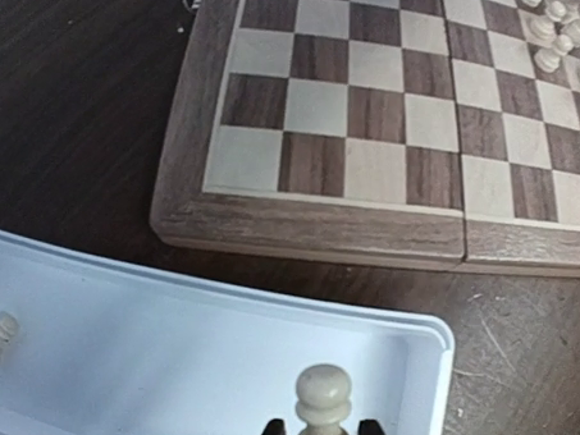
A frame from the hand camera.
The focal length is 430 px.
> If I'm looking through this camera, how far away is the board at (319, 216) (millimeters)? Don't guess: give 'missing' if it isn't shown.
188 mm.
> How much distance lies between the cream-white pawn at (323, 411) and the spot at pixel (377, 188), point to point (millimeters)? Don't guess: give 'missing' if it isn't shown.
130 mm.
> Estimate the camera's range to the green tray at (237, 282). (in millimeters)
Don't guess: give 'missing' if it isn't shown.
missing
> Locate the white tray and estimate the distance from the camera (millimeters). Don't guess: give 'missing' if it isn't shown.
(441, 347), 161 mm
